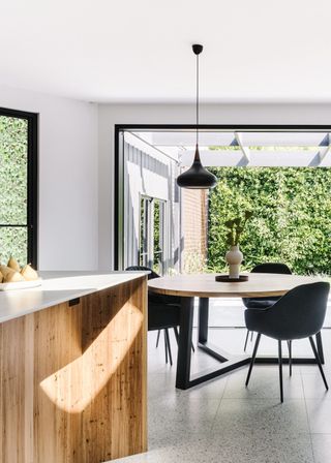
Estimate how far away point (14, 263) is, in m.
2.332
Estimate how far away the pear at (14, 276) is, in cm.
215.2
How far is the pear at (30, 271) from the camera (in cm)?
224.6
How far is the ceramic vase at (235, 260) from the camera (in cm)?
430.9
